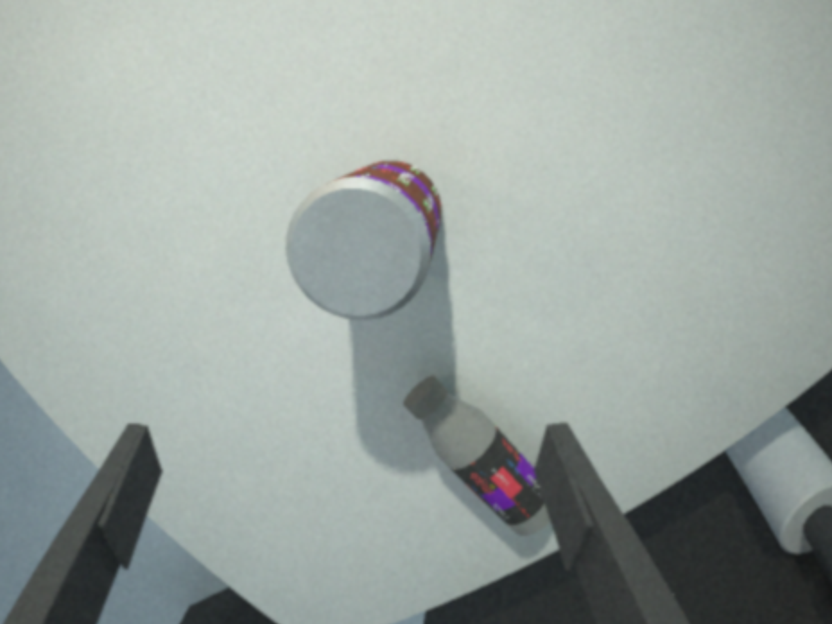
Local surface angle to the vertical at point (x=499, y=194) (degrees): 90
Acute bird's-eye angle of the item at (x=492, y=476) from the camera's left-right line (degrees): 48
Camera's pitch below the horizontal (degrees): 69
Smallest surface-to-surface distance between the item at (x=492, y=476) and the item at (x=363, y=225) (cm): 8.2
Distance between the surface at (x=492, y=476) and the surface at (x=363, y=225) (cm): 21.4
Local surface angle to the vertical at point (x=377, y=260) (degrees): 90
